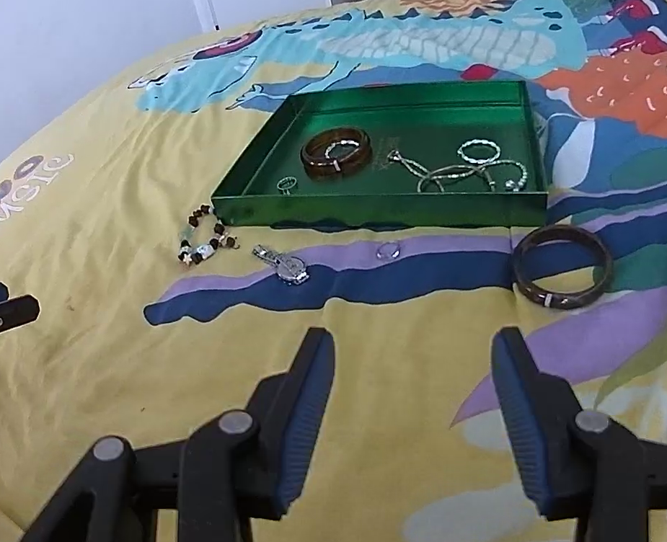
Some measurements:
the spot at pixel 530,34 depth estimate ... 24 inches
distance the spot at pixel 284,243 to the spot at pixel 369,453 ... 8 inches
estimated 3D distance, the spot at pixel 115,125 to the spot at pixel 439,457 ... 32 inches
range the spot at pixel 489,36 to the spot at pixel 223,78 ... 19 inches
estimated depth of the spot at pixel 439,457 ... 9 inches
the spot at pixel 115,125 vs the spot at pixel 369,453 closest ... The spot at pixel 369,453
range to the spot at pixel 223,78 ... 30 inches
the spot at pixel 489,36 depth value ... 25 inches
